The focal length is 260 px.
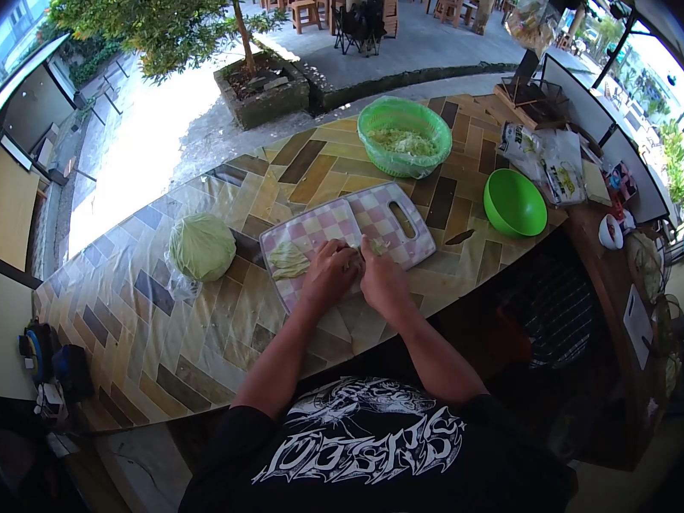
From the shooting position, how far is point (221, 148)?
79.01 inches

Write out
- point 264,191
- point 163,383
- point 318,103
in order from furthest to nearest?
point 318,103
point 264,191
point 163,383

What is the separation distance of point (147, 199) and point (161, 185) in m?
0.206

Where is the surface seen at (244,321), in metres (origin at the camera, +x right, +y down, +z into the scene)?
(-0.205, 0.139, 0.518)

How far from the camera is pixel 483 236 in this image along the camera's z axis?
1.949ft

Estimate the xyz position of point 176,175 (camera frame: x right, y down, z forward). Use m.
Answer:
(-1.488, -0.721, 1.943)

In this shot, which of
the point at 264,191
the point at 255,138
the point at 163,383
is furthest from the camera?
the point at 255,138

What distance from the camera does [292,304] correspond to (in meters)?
0.517

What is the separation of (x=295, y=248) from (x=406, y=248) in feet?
0.784

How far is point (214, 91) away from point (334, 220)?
2950mm

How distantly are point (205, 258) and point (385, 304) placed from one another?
14.22 inches

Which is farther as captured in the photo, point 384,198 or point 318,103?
point 318,103

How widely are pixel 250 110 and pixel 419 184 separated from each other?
193.0 centimetres

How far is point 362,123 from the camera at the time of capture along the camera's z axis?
559 millimetres

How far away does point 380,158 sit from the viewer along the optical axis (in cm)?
54.3

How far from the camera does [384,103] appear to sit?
58.9 cm

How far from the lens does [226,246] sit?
0.511 metres

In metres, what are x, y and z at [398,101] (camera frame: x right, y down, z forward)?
(0.151, -0.400, 0.587)

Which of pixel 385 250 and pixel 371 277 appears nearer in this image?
pixel 371 277

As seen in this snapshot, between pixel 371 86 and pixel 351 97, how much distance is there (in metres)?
0.307

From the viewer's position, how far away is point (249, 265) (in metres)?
0.560

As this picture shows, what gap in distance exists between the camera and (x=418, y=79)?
2400 millimetres
